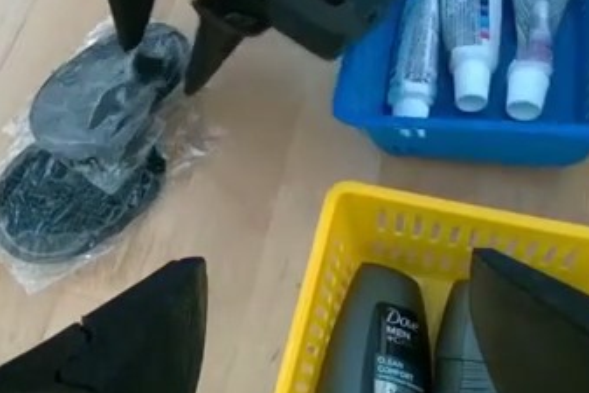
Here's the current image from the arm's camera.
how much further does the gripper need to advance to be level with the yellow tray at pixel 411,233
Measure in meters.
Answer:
The yellow tray at pixel 411,233 is 0.107 m ahead.
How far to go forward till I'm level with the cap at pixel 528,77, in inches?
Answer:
Approximately 6.5 in.
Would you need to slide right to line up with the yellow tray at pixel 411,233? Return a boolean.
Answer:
True
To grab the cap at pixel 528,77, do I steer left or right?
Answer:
Confirmed: right.
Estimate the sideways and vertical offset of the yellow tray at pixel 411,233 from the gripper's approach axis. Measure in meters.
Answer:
Move 0.041 m to the right and 0.045 m down.
